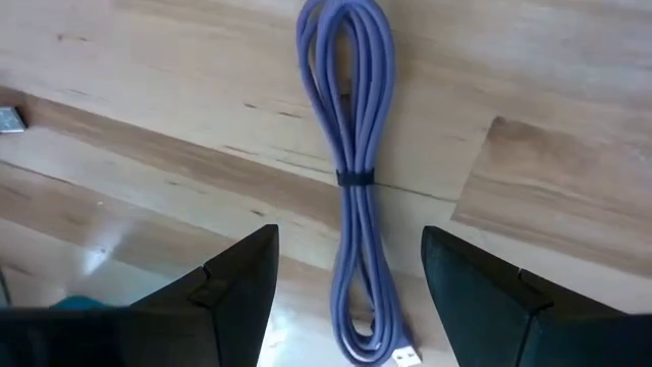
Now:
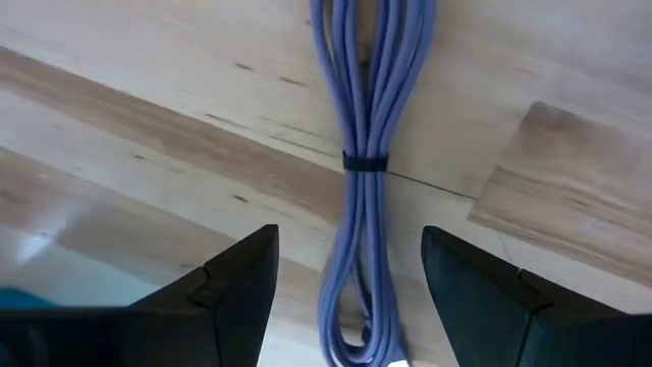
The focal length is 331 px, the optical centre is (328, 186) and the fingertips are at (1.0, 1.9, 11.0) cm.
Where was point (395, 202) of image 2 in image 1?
[386, 209]
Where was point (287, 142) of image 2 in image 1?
[292, 164]
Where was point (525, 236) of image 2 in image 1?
[504, 231]
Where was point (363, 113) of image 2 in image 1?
[348, 136]
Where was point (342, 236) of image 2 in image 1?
[343, 240]
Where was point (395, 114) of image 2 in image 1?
[375, 135]
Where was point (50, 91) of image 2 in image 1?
[103, 135]
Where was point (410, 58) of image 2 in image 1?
[381, 87]
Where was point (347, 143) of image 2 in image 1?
[338, 161]
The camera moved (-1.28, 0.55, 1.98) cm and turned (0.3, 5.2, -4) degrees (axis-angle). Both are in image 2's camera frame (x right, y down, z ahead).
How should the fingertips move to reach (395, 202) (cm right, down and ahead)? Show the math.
Match in image 1: (386, 209)
Lens distortion: small
Corrected for the turn = (386, 209) rotated by (-0.3, -5.2, 4) degrees = (354, 213)
Parallax in x = 354 − 395 = -41 px
Pixels from centre = 354 − 328 = 26 px
Depth = (focal length × move right − pixels from centre × move ahead) / parallax = (331 × (-1.28) − 26 × 1.98) / (-41) = (-423.68 − 51.48) / (-41) = -475.16 / (-41) = 11.6 cm
Right of the camera = (x − centre x) × depth / focal length = (395 − 328) × 11.6 / 331 = 2.3 cm
Down from the camera = (y − centre y) × depth / focal length = (202 − 186) × 11.6 / 331 = 0.6 cm
From the fingertips = (right, down, depth) − fingertips = (2.3, 0.6, 11.6) − (1.0, 1.9, 11.0) = (1.3, -1.3, 0.6) cm
Between the fingers? maybe
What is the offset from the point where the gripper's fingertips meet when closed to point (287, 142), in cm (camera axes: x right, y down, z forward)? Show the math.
Match in image 1: (292, 164)
Lens distortion: small
Corrected for the turn = (292, 164) rotated by (-0.3, -5.2, 4) degrees = (263, 162)
Parallax in x = 263 − 287 = -24 px
Pixels from centre = 263 − 328 = -65 px
Depth = (focal length × move right − pixels from centre × move ahead) / parallax = (331 × (-1.28) − (-65) × 1.98) / (-24) = (-423.68 − (-128.7)) / (-24) = -294.98 / (-24) = 12.3 cm
Right of the camera = (x − centre x) × depth / focal length = (287 − 328) × 12.3 / 331 = -1.5 cm
Down from the camera = (y − centre y) × depth / focal length = (142 − 186) × 12.3 / 331 = -1.6 cm
From the fingertips = (right, down, depth) − fingertips = (-1.5, -1.6, 12.3) − (1.0, 1.9, 11.0) = (-2.5, -3.5, 1.3) cm
Between the fingers? no
